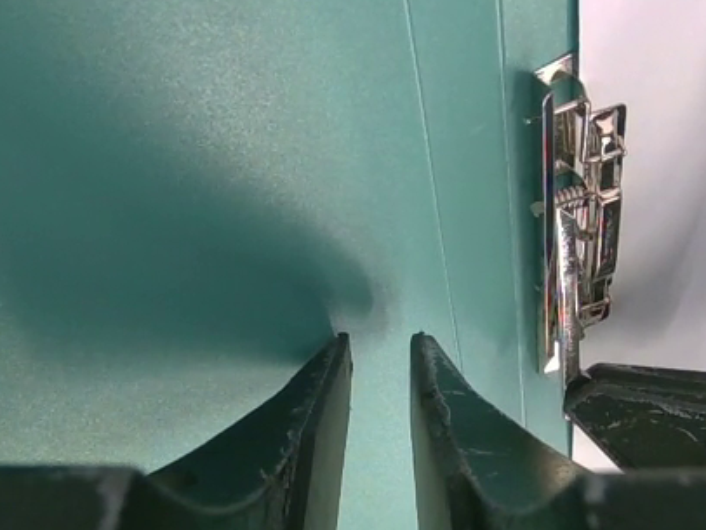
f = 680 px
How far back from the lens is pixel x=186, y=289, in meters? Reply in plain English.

From the lens, pixel x=186, y=289 is about 0.131 m away.

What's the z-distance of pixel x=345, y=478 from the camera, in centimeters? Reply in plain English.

Along the camera's viewing axis, pixel x=345, y=478 is 18.5 cm out.

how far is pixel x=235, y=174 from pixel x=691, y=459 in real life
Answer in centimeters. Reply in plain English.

Measured in 3D, the distance from pixel x=691, y=459 to pixel x=235, y=174 is 14.1 cm.

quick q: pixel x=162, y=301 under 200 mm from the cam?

yes

